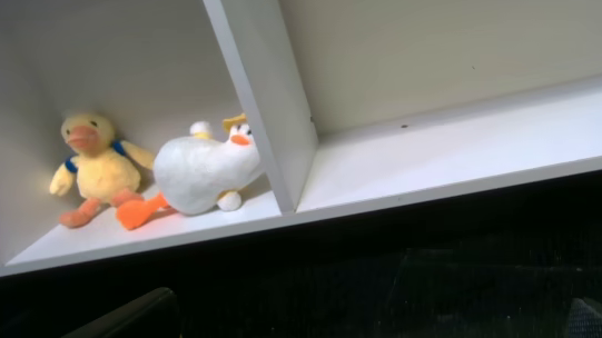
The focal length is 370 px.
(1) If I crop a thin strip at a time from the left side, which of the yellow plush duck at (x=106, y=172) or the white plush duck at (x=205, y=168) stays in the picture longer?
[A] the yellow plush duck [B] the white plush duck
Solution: B
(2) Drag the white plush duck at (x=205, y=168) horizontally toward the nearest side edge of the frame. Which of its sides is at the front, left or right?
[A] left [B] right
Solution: A
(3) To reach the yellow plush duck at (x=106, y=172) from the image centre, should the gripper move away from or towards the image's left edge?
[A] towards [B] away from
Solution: A
